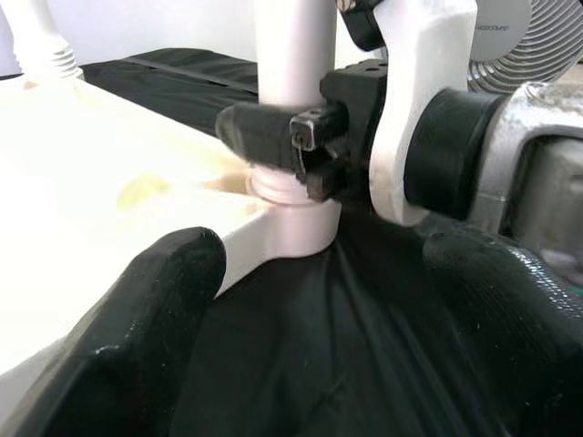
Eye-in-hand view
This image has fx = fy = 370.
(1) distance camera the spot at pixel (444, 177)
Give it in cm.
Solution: Its depth is about 11.0 centimeters.
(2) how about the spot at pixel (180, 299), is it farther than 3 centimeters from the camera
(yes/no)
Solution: Yes.
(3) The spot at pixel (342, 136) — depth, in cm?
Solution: Estimated at 13.3 centimeters.
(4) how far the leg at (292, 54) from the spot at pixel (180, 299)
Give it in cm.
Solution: Straight line: 11.9 centimeters.
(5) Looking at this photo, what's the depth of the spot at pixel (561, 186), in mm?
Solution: 94 millimeters or so.
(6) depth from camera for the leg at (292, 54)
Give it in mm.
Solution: It's about 154 millimeters away.
